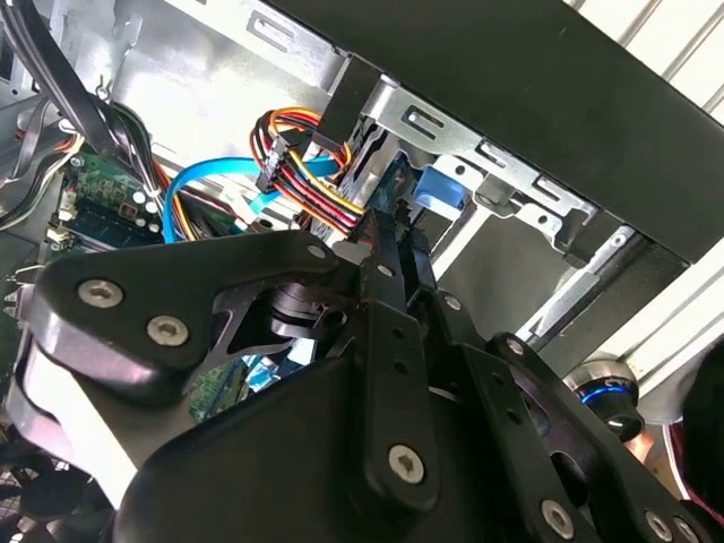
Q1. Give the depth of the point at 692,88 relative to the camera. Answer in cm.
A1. About 29.0 centimeters

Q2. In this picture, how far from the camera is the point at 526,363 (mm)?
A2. About 112 millimeters

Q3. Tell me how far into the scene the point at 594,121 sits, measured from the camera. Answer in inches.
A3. About 4.8 inches

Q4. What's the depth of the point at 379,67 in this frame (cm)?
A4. About 11.5 centimeters

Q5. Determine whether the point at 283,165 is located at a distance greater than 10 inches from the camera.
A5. No

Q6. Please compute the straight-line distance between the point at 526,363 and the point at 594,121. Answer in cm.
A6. About 6.9 centimeters

